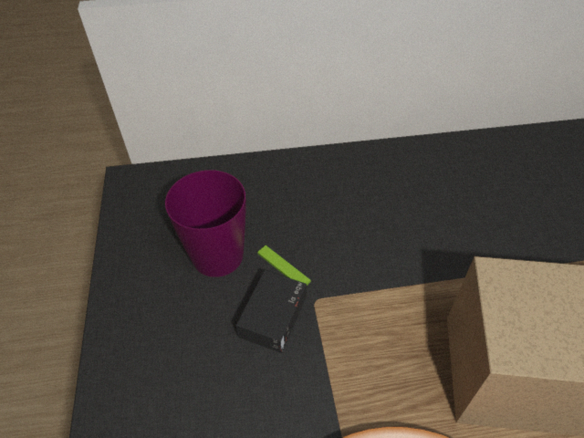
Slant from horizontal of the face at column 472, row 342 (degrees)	90°
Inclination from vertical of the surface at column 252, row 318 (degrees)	90°
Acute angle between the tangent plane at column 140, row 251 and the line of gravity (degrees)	90°
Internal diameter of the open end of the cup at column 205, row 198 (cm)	8 centimeters
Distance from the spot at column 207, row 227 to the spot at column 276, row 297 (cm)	13 centimeters
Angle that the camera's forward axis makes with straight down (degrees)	40°
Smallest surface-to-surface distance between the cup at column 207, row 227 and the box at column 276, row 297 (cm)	3 centimeters
